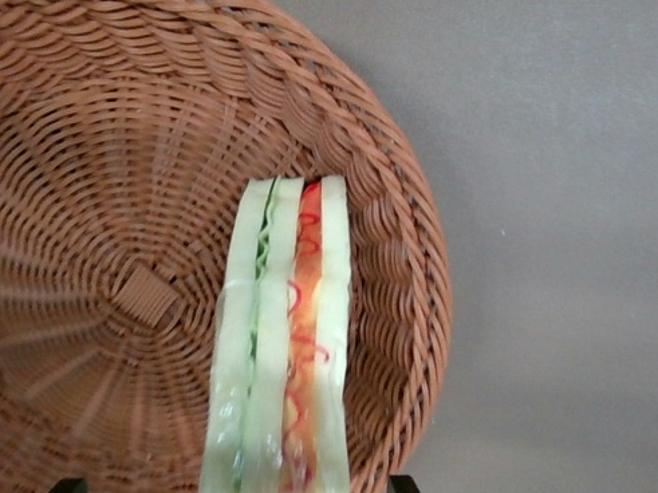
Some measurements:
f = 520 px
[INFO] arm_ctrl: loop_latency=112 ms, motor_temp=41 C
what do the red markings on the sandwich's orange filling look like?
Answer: thin squiggly lines
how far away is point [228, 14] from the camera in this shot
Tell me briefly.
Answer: Somewhere near 20.1 cm.
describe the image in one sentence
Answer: A wrapped sandwich with green and orange-red filling sits in a round brown woven basket on a plain grey surface.
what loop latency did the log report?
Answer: 112 ms
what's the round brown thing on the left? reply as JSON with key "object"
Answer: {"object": "wicker basket"}
